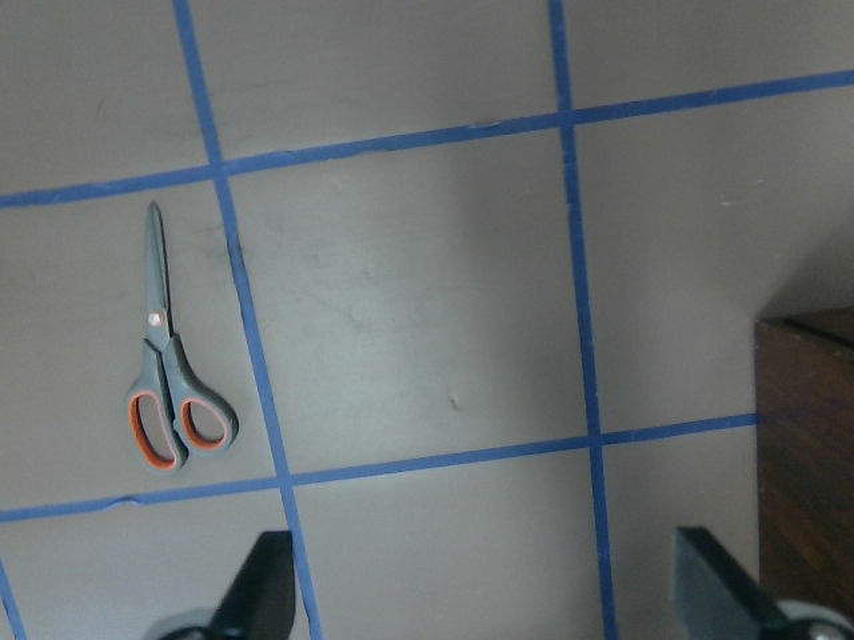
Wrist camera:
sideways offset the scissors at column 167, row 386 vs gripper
Left by 209 mm
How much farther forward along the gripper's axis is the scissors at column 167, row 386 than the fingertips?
299 mm
